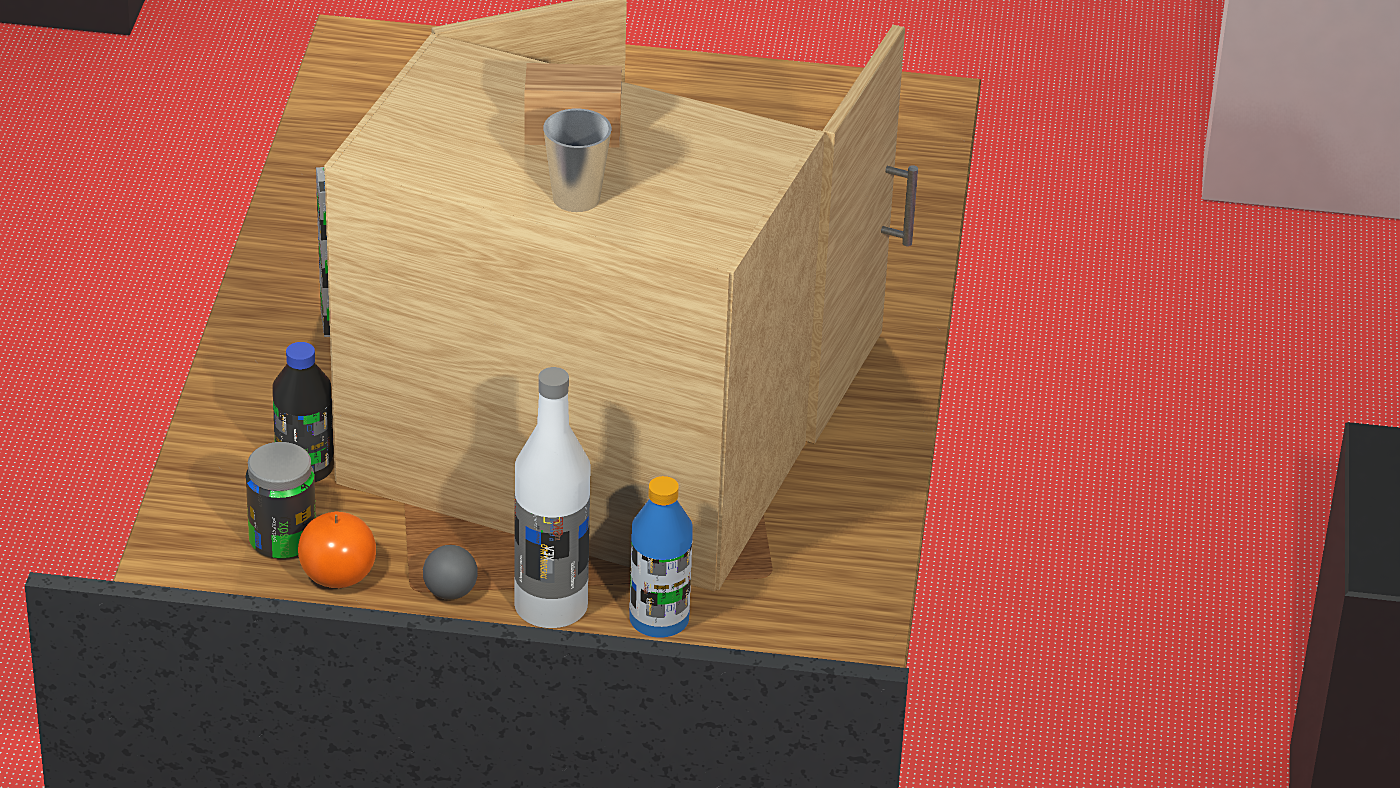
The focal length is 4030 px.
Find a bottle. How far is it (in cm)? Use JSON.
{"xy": [305, 408], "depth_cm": 423.9}
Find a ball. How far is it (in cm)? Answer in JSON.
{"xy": [450, 572], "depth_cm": 412.8}
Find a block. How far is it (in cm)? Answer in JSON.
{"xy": [571, 93], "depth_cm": 404.6}
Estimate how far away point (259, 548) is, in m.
4.202
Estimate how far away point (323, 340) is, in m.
4.496
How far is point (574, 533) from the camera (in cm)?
406.7
